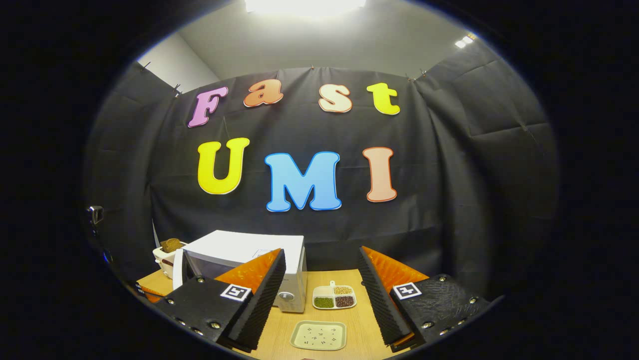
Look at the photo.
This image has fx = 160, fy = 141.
<question>Compute the depth of the spot at (289, 88) in camera coordinates. Spell it out.</question>
<answer>seventy-six centimetres</answer>
<question>How much distance separates the camera from the spot at (433, 243)? Spell it out.</question>
<answer>sixty-seven centimetres</answer>
<question>How far is the spot at (413, 83) from me, looking through this camera? Spell it out.</question>
<answer>seventy-eight centimetres</answer>
<question>Could you estimate how far the spot at (314, 217) is from the camera? Spell it out.</question>
<answer>seventy-two centimetres</answer>
<question>What is the depth value of the spot at (347, 240)? Spell it out.</question>
<answer>seventy-one centimetres</answer>
<question>Please report the distance between the lens and the spot at (217, 150). Spell it out.</question>
<answer>sixty-seven centimetres</answer>
<question>What's the z-distance of the spot at (228, 144) from the camera? Spell it out.</question>
<answer>sixty-eight centimetres</answer>
